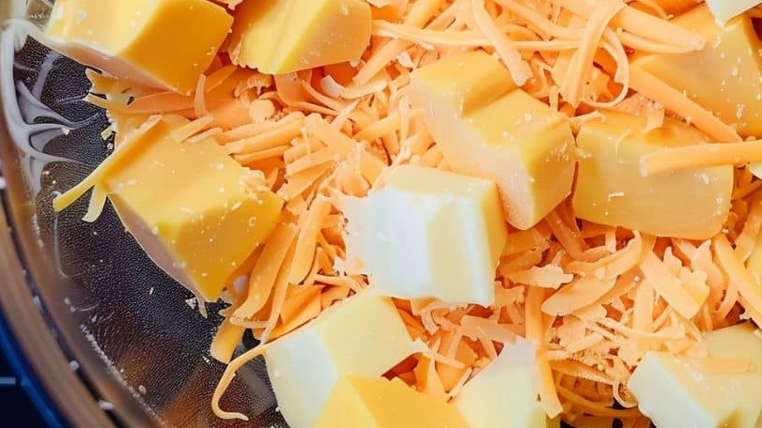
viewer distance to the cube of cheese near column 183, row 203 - 304 mm
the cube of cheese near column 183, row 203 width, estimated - 33 mm
